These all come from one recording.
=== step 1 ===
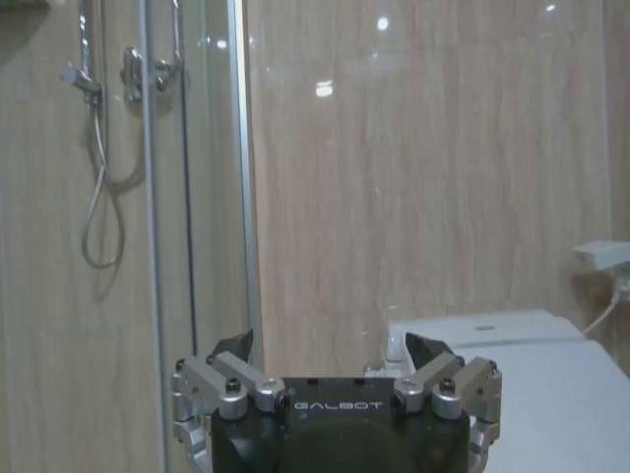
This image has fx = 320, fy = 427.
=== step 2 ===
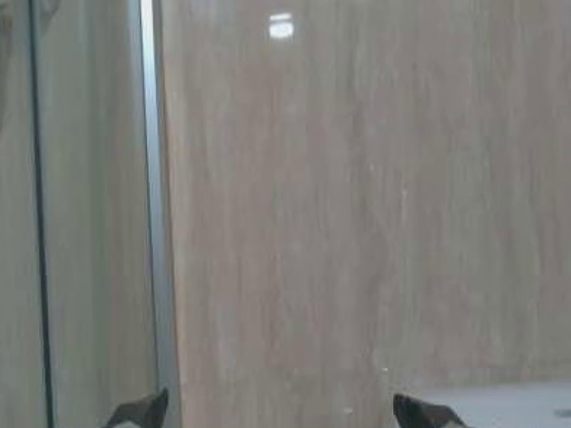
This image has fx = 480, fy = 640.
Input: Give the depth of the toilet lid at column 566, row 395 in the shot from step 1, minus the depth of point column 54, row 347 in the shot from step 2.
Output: 8.5 centimeters
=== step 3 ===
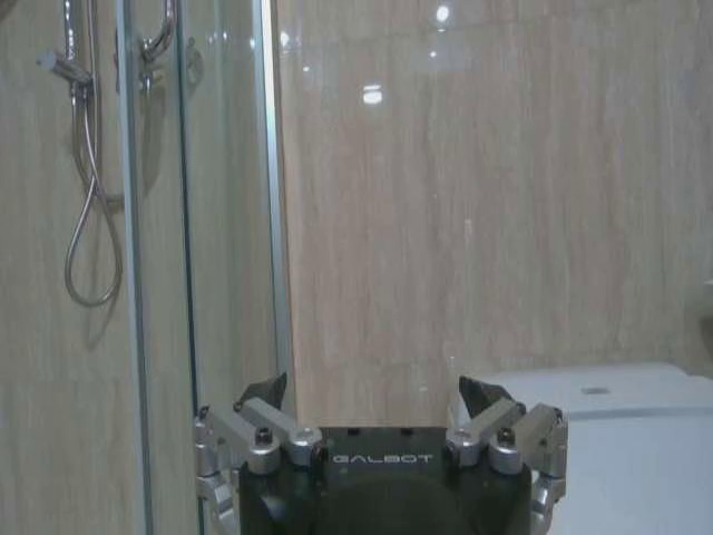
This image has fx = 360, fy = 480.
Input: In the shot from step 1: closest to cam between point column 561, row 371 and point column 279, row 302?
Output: point column 561, row 371
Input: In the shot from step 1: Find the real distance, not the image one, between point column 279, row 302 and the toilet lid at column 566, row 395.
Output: roughly 67.7 centimeters
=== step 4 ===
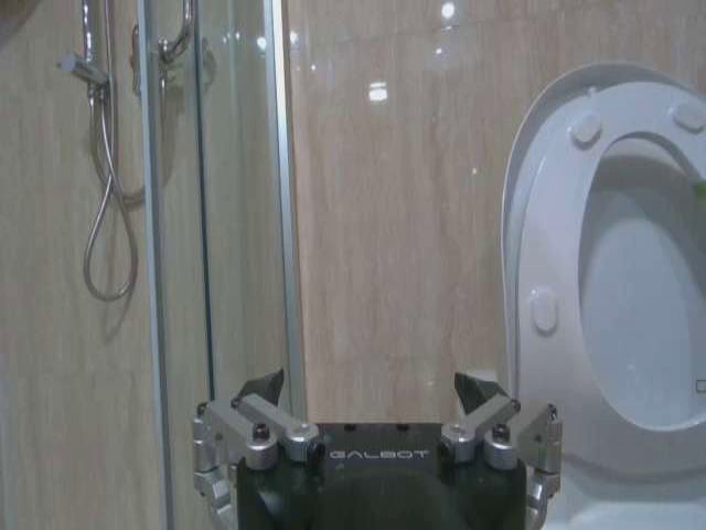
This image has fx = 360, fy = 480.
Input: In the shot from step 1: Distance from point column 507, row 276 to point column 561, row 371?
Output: roughly 36.6 centimeters
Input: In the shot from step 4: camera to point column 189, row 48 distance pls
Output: roughly 49.0 centimeters
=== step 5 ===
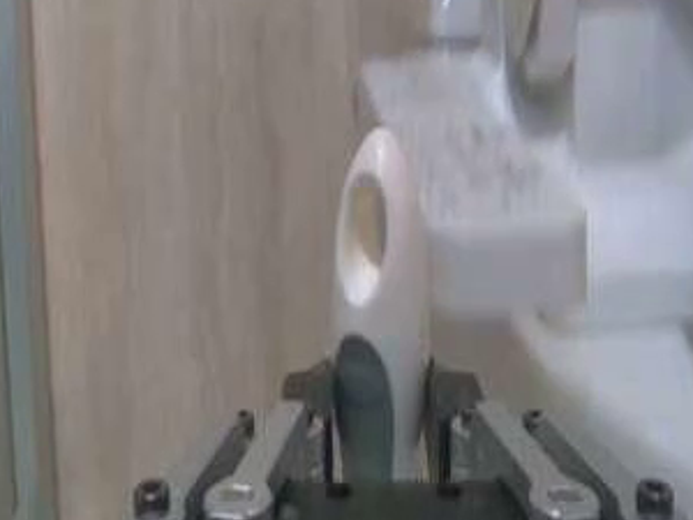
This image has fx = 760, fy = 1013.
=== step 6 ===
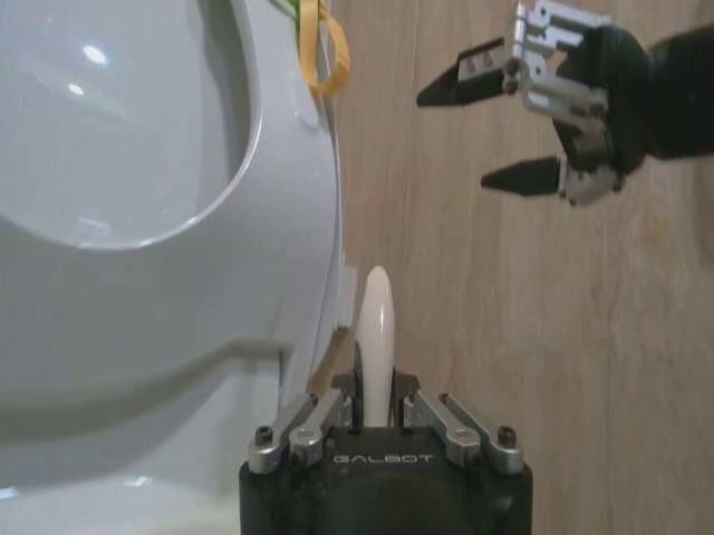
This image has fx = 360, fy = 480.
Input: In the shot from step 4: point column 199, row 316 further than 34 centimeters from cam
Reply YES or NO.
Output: YES
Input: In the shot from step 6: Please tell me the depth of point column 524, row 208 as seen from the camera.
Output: roughly 51.2 centimeters
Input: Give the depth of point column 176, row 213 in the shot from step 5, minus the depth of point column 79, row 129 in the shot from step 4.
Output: -28.8 centimeters
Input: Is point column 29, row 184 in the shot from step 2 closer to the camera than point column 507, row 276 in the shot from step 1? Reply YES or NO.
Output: YES
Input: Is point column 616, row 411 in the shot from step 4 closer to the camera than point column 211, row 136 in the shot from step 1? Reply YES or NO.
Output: YES
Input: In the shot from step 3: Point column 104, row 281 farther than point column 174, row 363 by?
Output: roughly 48.0 centimeters
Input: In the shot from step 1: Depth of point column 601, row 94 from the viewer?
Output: roughly 89.7 centimeters
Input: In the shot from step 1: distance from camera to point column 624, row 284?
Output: roughly 82.3 centimeters
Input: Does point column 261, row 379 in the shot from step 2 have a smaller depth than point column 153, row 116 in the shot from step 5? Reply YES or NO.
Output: NO
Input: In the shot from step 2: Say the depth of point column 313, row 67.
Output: roughly 87.4 centimeters
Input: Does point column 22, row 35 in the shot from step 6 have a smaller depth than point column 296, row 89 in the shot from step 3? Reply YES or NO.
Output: YES
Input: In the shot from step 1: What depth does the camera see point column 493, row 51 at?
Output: roughly 94.6 centimeters
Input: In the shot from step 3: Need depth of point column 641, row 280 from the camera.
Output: roughly 76.7 centimeters
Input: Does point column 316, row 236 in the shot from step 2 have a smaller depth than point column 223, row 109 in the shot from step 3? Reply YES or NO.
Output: NO
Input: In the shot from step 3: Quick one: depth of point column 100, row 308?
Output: roughly 90.9 centimeters
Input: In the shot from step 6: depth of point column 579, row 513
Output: roughly 42.0 centimeters
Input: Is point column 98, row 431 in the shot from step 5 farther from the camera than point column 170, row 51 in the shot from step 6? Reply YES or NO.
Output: YES
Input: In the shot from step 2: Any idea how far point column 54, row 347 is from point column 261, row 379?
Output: roughly 40.4 centimeters
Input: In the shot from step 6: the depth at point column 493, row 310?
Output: roughly 51.9 centimeters
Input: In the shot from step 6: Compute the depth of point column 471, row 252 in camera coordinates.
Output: roughly 55.5 centimeters
